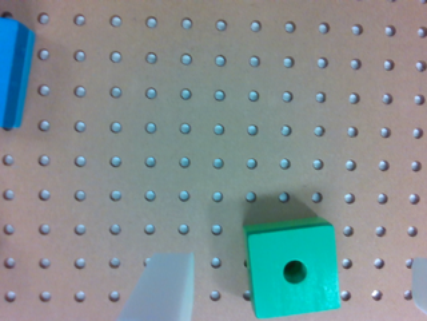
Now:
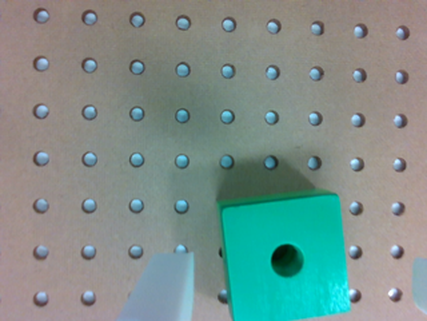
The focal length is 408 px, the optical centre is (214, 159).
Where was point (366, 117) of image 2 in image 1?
[357, 163]
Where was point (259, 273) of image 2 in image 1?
[274, 282]
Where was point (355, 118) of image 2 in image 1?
[349, 163]
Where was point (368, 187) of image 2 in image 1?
[358, 216]
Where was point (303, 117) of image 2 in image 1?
[309, 163]
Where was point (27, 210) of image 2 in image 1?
[105, 233]
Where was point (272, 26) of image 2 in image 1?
[286, 95]
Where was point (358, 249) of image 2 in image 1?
[349, 261]
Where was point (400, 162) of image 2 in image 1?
[383, 196]
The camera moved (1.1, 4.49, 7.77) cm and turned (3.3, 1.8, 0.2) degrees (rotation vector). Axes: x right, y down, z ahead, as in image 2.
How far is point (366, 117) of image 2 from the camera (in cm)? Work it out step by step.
Same point in image 1: (357, 163)
Lens distortion: small
Without the rotation = (357, 163) rotated by (-3.3, -1.8, -0.2) degrees = (343, 186)
Shift in y = 186 − 117 = 69 px
Pixels from centre = 186 − 159 = 27 px
Depth = (focal length × move down − pixels from centre × move ahead) ÷ shift = (408 × 4.49 − 27 × 7.77) ÷ 69 = (1831.92 − 209.79) ÷ 69 = 1622.13 ÷ 69 = 23.5 cm
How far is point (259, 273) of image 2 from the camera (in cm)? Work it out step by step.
Same point in image 1: (274, 282)
Lens distortion: small
Without the rotation = (274, 282) rotated by (-3.3, -1.8, -0.2) degrees = (262, 307)
Shift in y = 307 − 273 = 34 px
Pixels from centre = 307 − 159 = 148 px
Depth = (focal length × move down − pixels from centre × move ahead) ÷ shift = (408 × 4.49 − 148 × 7.77) ÷ 34 = (1831.92 − 1149.96) ÷ 34 = 681.96 ÷ 34 = 20.1 cm
